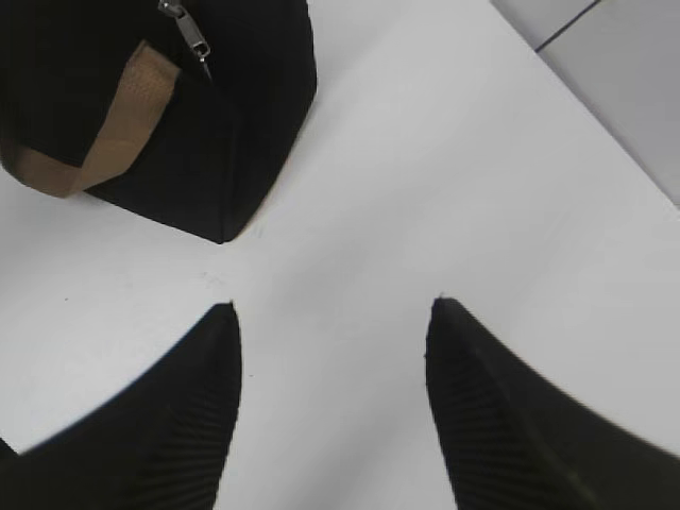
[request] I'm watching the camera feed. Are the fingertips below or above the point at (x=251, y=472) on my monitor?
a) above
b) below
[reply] a
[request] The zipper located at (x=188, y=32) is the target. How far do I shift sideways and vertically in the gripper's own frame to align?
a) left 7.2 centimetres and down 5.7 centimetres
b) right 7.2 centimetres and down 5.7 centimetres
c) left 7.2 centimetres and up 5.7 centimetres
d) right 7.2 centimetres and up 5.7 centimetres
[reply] c
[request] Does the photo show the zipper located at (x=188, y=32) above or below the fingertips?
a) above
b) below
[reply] a
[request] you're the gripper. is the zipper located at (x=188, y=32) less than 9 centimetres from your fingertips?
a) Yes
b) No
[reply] b
